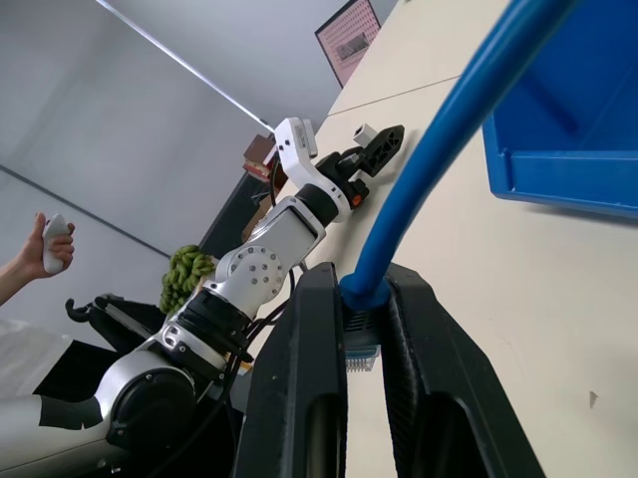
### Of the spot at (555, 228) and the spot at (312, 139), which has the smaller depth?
the spot at (555, 228)

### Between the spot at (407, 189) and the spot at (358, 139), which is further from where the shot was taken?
the spot at (358, 139)

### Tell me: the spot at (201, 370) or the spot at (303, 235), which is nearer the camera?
the spot at (201, 370)

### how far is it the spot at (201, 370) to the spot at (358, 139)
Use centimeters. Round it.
roughly 28 cm

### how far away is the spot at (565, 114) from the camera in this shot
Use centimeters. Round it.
roughly 22 cm

